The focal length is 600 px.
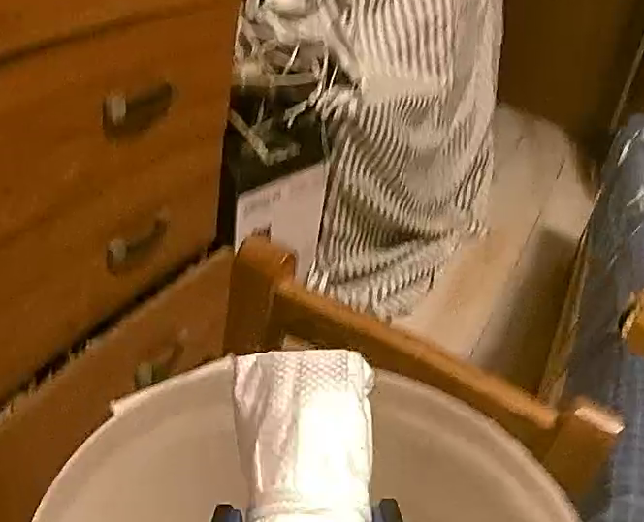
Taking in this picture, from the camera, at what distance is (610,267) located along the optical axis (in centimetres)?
58.5

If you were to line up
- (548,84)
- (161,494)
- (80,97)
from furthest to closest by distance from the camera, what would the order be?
(548,84)
(80,97)
(161,494)

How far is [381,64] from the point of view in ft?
3.426

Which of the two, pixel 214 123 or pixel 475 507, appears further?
pixel 214 123

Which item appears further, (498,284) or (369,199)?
(498,284)

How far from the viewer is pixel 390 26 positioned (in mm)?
1063

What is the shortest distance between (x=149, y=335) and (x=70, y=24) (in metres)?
0.416

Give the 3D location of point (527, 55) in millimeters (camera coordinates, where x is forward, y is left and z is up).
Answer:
(2309, -841, 892)

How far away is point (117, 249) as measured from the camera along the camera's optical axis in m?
0.647

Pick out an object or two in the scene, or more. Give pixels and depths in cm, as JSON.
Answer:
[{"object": "striped garment", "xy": [400, 31], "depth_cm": 107.6}, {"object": "rolled white face mask", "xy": [303, 516], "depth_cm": 10.0}, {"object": "white bin", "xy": [535, 516], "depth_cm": 23.3}]

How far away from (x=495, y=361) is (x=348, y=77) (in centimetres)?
57.5

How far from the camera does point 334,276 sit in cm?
108.9

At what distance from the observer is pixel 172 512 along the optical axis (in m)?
0.272

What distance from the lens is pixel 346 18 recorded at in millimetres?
1009

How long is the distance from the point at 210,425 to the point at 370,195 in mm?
824

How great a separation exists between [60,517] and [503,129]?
220.5 cm

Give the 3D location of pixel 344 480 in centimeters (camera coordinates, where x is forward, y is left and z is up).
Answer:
(10.7, -0.4, -4.1)

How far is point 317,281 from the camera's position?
1069 mm
